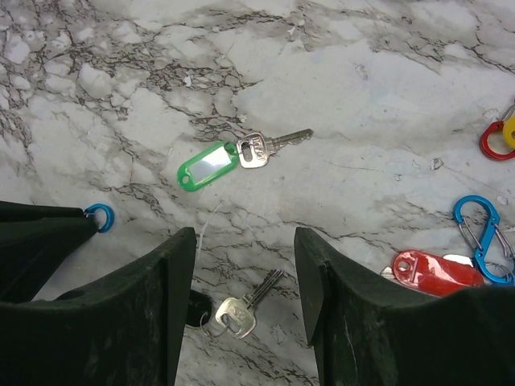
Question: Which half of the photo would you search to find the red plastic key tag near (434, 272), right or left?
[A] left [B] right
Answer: B

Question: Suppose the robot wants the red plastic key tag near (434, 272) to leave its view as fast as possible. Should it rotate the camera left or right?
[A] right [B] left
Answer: B

